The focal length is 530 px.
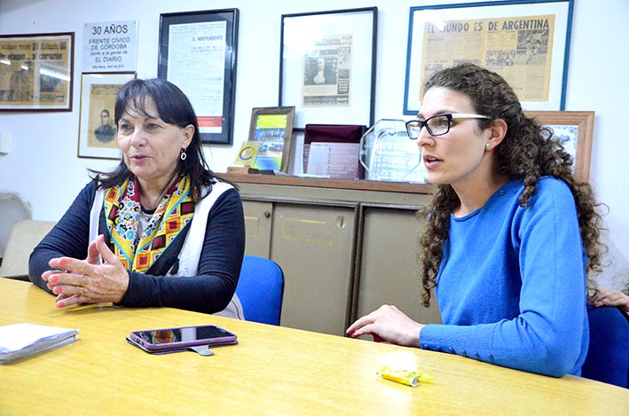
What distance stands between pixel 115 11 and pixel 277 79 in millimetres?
1355

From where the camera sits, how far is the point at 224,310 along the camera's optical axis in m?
1.53

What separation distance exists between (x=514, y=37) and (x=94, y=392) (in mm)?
2646

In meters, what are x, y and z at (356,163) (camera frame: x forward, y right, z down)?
(2.91, 0.23, -0.24)

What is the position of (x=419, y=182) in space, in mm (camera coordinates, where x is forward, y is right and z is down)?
(2635, 519, -128)

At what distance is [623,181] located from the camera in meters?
2.55

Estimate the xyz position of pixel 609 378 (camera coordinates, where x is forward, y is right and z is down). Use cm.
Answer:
(114, 63, 36)

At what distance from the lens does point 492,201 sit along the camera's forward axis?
128 centimetres

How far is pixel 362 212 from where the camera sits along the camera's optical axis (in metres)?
2.57

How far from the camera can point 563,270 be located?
1.01m

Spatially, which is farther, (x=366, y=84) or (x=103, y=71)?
(x=103, y=71)

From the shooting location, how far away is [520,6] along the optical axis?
2719 mm

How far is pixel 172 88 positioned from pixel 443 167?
0.92 m

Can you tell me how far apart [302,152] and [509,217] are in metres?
2.03

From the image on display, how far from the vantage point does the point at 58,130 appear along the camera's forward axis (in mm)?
3865

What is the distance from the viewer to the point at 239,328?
1136mm

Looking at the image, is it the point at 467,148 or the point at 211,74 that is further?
the point at 211,74

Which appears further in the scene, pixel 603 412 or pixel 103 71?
pixel 103 71

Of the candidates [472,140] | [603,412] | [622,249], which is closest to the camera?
[603,412]

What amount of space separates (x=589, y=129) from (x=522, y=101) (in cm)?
35

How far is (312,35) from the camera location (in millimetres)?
3150

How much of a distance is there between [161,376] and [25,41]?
3.95 m

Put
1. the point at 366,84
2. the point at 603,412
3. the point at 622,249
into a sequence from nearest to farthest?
the point at 603,412 < the point at 622,249 < the point at 366,84
